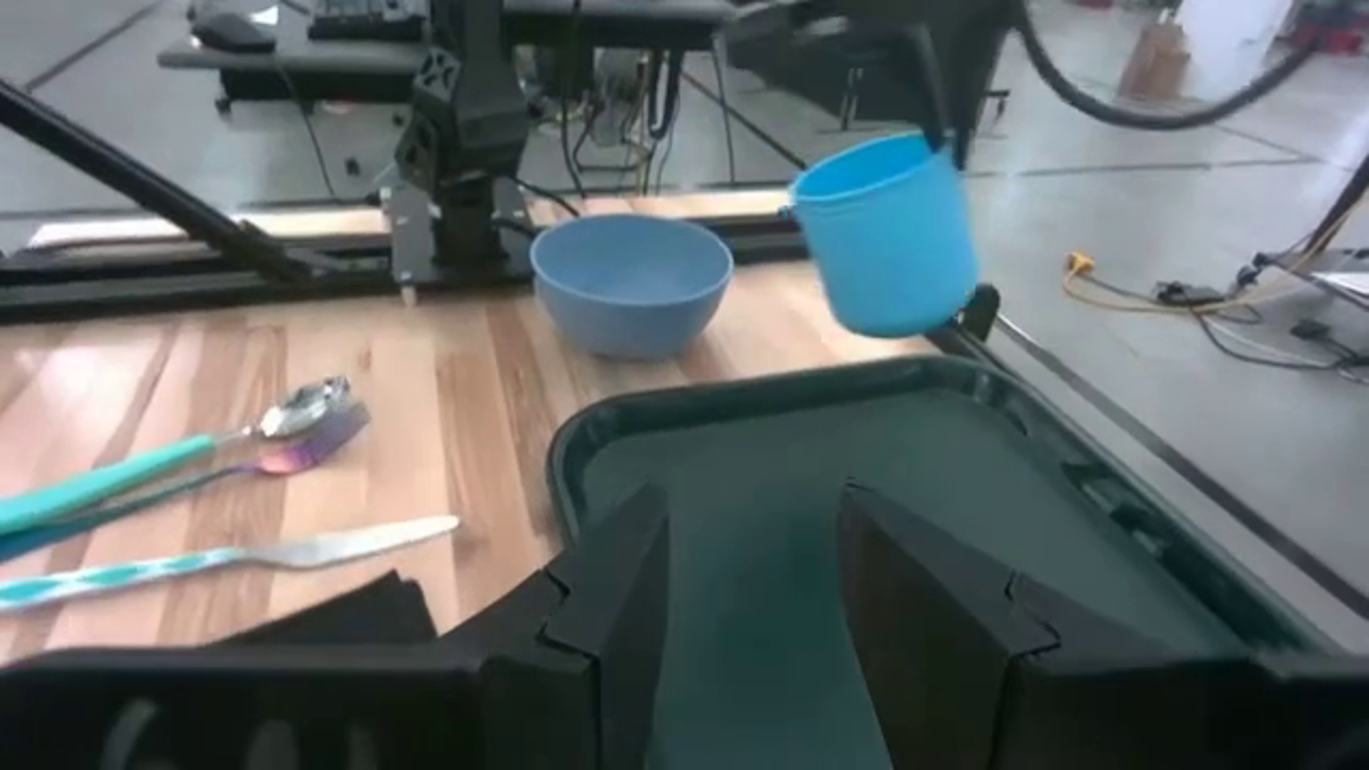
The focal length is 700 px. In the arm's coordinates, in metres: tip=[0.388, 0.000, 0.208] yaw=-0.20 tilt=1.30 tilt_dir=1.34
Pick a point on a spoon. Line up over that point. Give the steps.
Spoon: at (31, 510)
Where the gripper would land: below the picture
Error right in the picture ≈ -0.330 m
Error up in the picture ≈ 0.174 m
Picture right, in the arm's axes = (cos(yaw), sin(yaw)) = (cos(-0.20), sin(-0.20)) = (0.980, -0.199)
Picture up, in the arm's axes = (-sin(yaw), cos(yaw)) = (0.199, 0.980)
Move = error right * picture right + error up * picture up = -0.330 * (0.980, -0.199) + 0.174 * (0.199, 0.980) = (-0.289, 0.236) m
New position = tip + move = (0.388, 0.000) + (-0.289, 0.236) = (0.099, 0.236) m
Distance to move = sqrt((-0.289)^2 + 0.236^2) = 0.373 m
Already lined up (within 0.02 m)? 0.373 >= 0.02, so no
